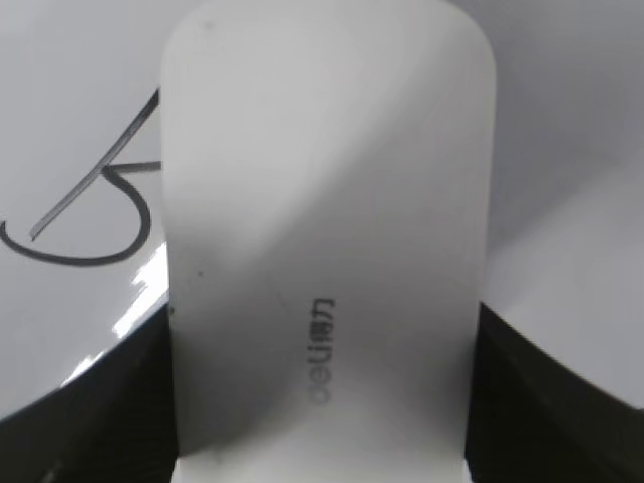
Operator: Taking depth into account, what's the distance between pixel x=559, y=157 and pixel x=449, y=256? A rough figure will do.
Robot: Approximately 0.08 meters
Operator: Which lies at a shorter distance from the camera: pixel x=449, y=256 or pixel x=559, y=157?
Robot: Pixel x=449, y=256
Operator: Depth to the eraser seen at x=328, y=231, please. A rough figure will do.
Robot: Approximately 0.09 meters
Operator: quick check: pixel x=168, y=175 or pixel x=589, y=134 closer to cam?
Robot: Pixel x=168, y=175
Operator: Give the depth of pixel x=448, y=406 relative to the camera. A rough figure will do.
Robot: Approximately 0.10 meters
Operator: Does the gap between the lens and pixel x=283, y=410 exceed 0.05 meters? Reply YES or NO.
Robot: YES
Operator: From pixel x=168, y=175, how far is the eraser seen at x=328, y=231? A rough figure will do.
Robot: Approximately 0.03 meters
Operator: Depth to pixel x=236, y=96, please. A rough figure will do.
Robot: Approximately 0.09 meters
